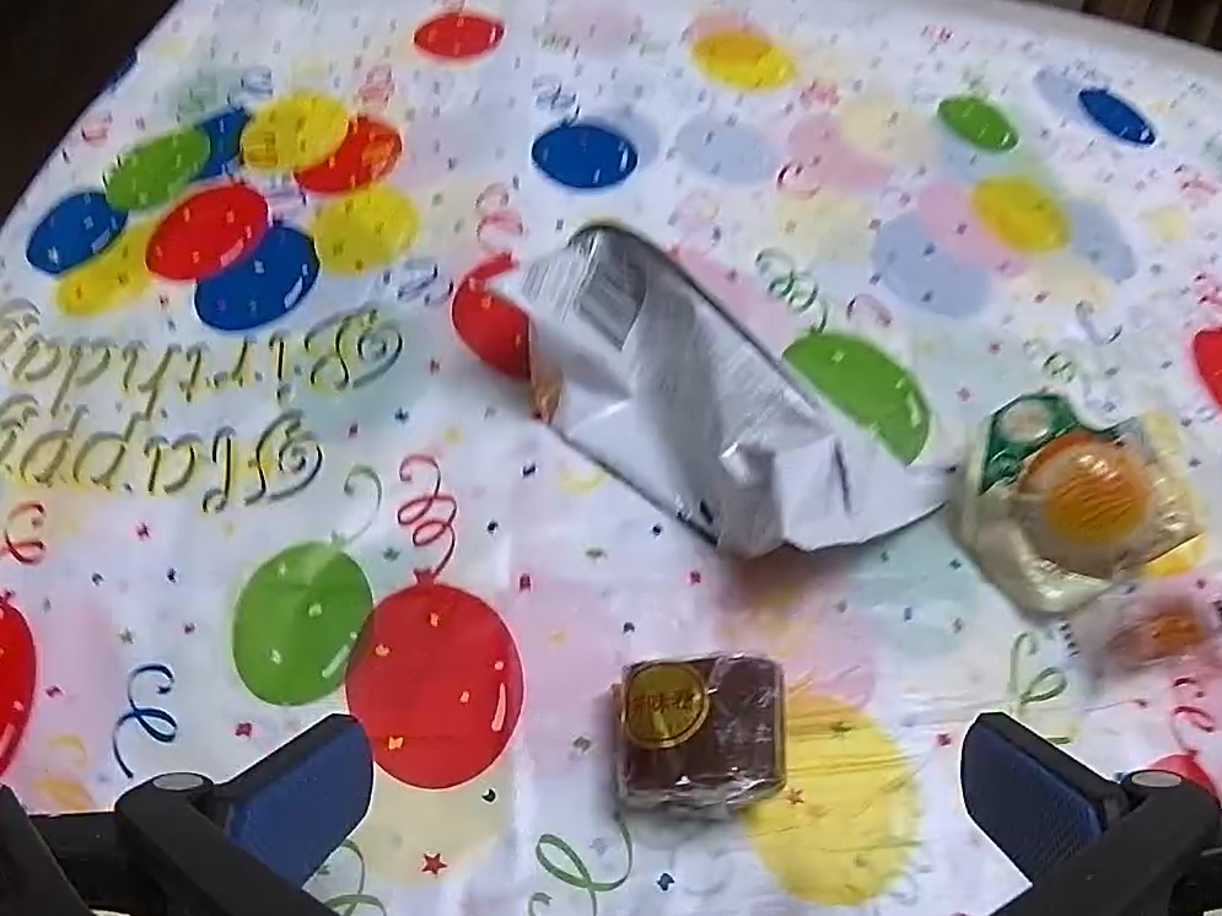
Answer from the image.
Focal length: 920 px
If you packed items into a bag while scanning the picture left to right, would the brown wrapped cake go in after the small orange-red packet at (1164, 636)? Return JSON.
Answer: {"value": "no"}
If the picture were mirrored top-to-bottom, would the orange round snack then sit nearer the bottom edge than the brown wrapped cake? Return JSON.
Answer: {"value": "yes"}
If I want to set a napkin beside the brown wrapped cake on the side facing the small orange-red packet at (1164, 636), which side of the brown wrapped cake is that in the image, right or left? Return JSON.
Answer: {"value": "right"}
From which side should air be blown at the orange round snack to move it away from the photo's middle, left or right? Return JSON.
Answer: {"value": "left"}
In standard image coordinates, is the x value of the orange round snack greater than half the image width? Return JSON.
Answer: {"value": "yes"}
